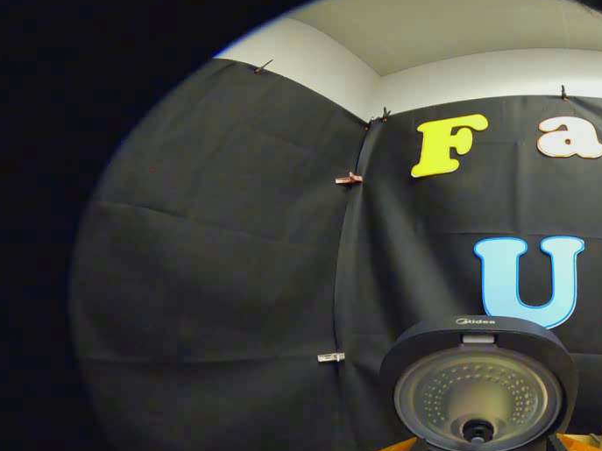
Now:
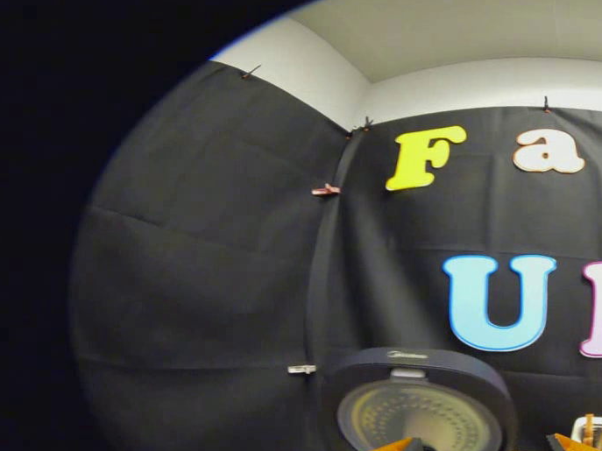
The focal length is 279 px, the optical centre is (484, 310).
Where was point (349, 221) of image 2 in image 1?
[374, 208]
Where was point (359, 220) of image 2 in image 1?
[385, 206]
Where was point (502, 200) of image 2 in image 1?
[528, 185]
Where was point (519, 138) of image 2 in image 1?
[540, 125]
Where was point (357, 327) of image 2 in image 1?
[387, 312]
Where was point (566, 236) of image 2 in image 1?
[593, 218]
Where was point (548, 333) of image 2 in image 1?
[578, 312]
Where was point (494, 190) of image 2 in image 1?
[520, 175]
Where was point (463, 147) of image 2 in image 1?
[486, 134]
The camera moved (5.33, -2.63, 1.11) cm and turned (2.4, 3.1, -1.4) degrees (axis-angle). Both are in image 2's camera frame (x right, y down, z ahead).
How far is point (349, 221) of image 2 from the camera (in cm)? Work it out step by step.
Match in image 1: (374, 208)
Lens distortion: too large to triangulate
Depth by eye ≈ 90.6 cm
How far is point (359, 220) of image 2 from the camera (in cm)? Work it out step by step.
Match in image 1: (385, 206)
Lens distortion: too large to triangulate
Depth by eye ≈ 90.3 cm
